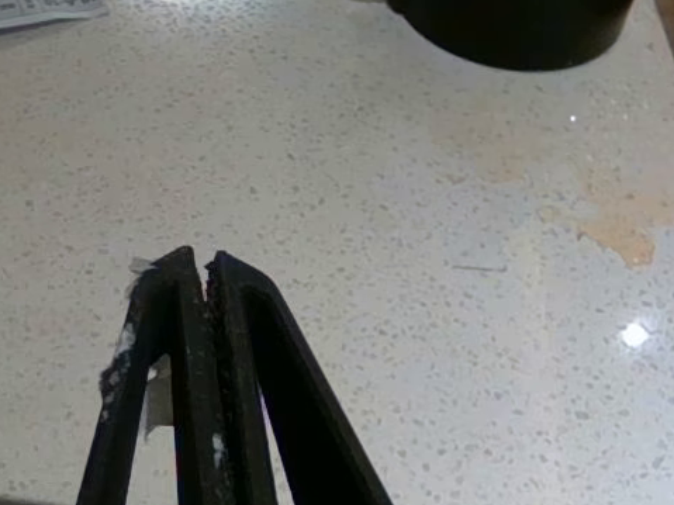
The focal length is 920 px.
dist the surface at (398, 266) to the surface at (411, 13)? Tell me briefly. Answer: About 8 in, straight-line.
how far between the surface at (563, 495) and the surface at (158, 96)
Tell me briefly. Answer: Roughly 11 in in a straight line.
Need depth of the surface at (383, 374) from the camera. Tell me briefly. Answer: Approximately 16 in.
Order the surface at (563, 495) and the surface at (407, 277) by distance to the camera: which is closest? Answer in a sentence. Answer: The surface at (563, 495) is closer to the camera.
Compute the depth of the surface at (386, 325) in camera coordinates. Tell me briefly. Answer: Estimated at 17 in.
